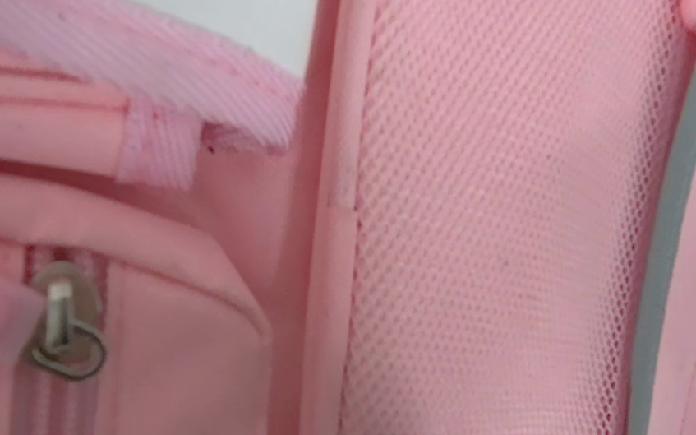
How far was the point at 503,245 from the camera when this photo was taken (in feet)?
0.349

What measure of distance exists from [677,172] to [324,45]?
9.1 cm

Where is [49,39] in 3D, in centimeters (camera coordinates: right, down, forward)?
(-3.7, -2.0, 6.7)

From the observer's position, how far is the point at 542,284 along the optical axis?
0.114 metres

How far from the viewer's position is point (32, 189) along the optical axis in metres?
0.065

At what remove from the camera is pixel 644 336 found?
0.135m

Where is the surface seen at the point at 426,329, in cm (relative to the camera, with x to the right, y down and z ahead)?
(1.3, 1.9, 9.7)

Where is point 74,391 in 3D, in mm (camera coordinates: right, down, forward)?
(-37, 22, 69)

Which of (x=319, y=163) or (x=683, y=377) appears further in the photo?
(x=683, y=377)

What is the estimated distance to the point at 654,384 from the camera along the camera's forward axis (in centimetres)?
13.8

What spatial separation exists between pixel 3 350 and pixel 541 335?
9.7 centimetres

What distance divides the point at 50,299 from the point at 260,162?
0.117 ft

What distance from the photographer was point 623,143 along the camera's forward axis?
0.409ft

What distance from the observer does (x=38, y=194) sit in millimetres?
66

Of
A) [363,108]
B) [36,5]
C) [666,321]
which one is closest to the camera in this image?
[36,5]

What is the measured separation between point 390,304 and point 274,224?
2.3cm

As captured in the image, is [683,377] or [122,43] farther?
[683,377]

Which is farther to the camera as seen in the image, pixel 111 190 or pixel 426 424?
pixel 426 424

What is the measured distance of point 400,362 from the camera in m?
0.094

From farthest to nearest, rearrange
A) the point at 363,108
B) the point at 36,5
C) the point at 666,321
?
the point at 666,321 > the point at 363,108 > the point at 36,5

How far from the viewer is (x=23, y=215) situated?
6.4 cm

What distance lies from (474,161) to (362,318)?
33mm
